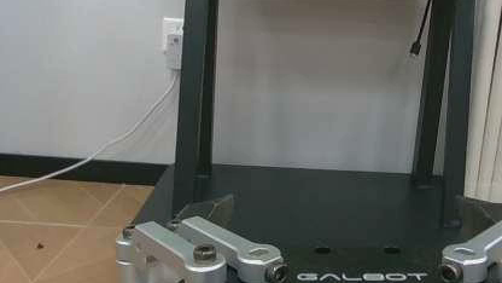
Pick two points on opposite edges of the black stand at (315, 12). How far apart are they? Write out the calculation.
True span ≈ 55.4 cm
Edges: (185, 10), (473, 15)
Span in the image = √((473 - 185)² + (15 - 10)²) = 288 px
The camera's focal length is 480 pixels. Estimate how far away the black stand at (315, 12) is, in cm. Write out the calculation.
Depth = focal length × true span / span in the image = 480 × 55.4 / 288 = 92.3 cm
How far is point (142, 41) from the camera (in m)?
1.16
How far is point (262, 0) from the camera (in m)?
1.15
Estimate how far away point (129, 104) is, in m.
1.19
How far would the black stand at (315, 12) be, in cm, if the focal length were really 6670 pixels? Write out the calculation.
Depth = focal length × true span / span in the image = 6670 × 55.4 / 288 = 1283.0 cm
